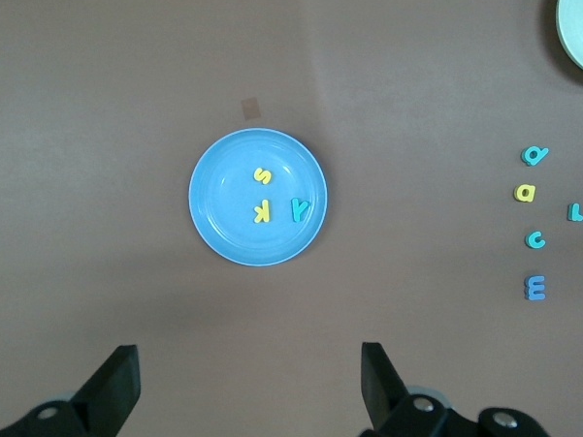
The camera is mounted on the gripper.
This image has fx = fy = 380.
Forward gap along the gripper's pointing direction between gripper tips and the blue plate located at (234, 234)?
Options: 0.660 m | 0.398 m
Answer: 0.398 m
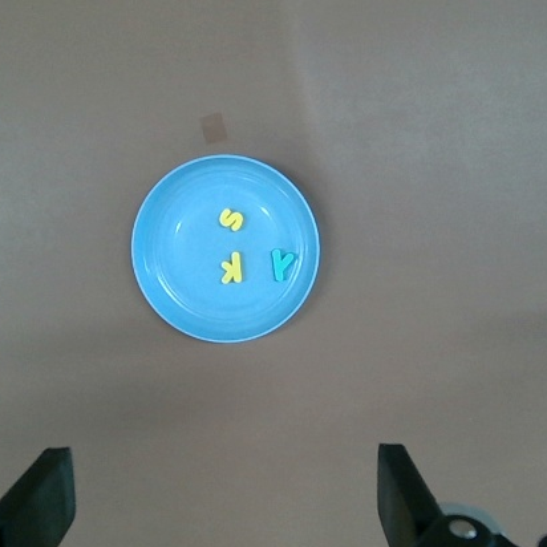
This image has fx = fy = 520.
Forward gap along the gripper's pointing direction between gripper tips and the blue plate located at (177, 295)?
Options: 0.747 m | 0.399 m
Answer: 0.399 m
